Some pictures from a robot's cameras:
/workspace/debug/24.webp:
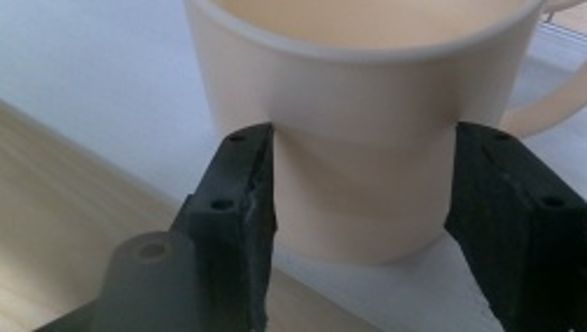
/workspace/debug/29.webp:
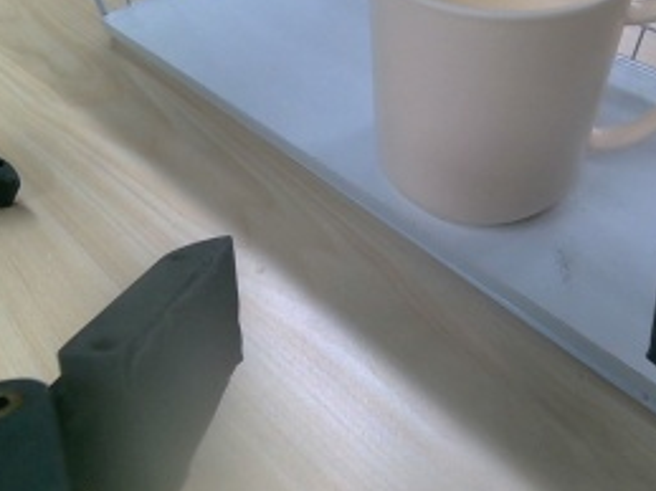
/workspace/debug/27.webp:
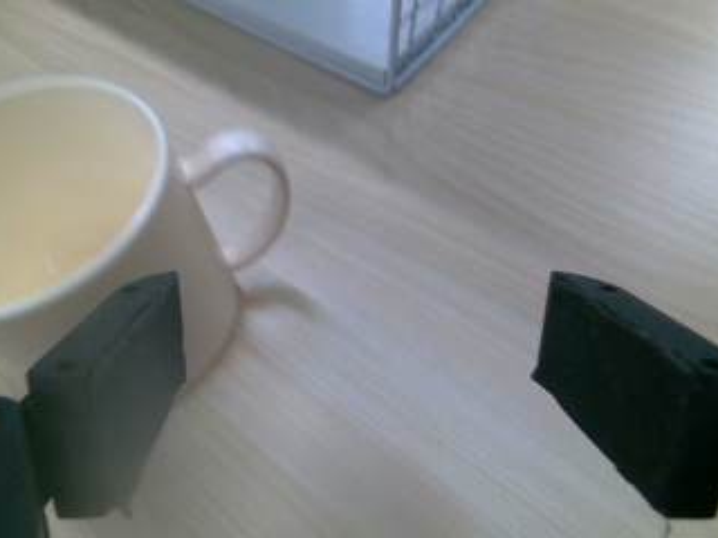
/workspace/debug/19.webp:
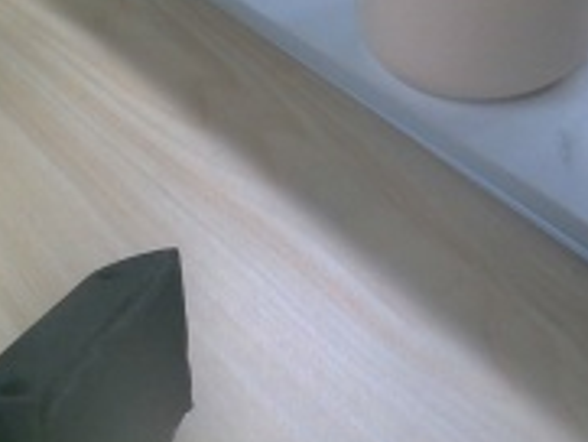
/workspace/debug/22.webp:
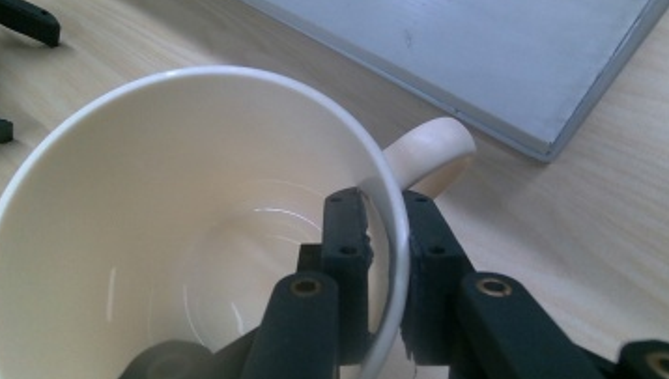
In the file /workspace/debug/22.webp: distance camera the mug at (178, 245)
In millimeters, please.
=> 177 mm, roughly.
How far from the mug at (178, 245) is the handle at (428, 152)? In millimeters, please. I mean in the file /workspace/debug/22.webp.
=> They're about 115 mm apart.
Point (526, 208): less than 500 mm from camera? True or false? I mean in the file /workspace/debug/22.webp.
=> true
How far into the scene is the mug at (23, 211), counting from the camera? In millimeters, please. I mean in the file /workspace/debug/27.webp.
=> The depth is 157 mm.
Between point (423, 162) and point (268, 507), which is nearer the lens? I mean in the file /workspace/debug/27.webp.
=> Point (268, 507) sits closer.
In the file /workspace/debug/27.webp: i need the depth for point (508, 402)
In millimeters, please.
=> Point (508, 402) sits about 187 mm away.
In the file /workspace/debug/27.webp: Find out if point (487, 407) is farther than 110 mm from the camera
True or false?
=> true
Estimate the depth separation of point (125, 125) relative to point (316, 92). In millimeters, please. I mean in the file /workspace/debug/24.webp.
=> Close to 117 mm.
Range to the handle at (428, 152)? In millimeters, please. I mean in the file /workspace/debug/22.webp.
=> Around 128 mm.
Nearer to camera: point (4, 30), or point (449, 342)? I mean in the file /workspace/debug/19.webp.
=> Point (449, 342) is closer to the camera.
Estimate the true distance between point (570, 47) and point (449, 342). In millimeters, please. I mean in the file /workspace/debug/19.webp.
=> I'd say 100 mm.
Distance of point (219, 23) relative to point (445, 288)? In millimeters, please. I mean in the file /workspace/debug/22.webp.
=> approx 263 mm
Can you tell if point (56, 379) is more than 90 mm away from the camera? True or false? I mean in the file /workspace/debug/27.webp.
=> false
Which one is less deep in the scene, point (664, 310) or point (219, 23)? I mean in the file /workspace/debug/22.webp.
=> It looks like point (664, 310) is nearer.
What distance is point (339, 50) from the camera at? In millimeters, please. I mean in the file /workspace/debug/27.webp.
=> Depth: 261 mm.
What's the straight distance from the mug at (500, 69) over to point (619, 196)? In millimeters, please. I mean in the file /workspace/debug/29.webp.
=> Around 97 mm, point to point.
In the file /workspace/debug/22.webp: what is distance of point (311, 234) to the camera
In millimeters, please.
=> Roughly 185 mm from the viewpoint.
